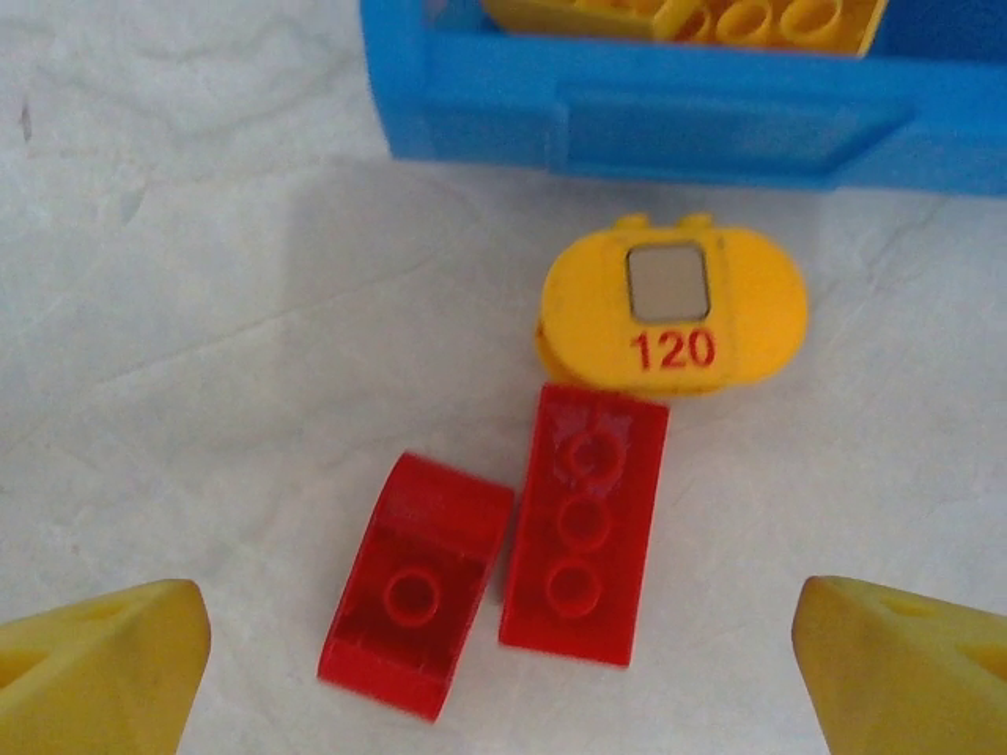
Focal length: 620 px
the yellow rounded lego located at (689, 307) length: 0.06 meters.
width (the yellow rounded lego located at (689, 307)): 0.04 meters.
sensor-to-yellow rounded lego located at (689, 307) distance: 0.15 meters.
